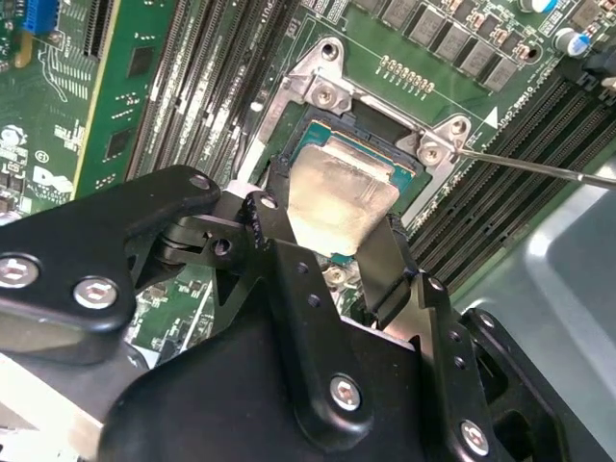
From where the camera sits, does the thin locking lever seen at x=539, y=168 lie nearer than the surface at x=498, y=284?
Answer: yep
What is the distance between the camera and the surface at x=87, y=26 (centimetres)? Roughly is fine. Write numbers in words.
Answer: twelve centimetres
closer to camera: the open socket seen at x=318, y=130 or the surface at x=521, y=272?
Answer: the open socket seen at x=318, y=130
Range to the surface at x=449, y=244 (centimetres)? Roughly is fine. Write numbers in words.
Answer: seventeen centimetres
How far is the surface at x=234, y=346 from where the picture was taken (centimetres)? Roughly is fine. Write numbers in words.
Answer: seven centimetres
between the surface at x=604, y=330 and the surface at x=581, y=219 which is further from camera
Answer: the surface at x=581, y=219
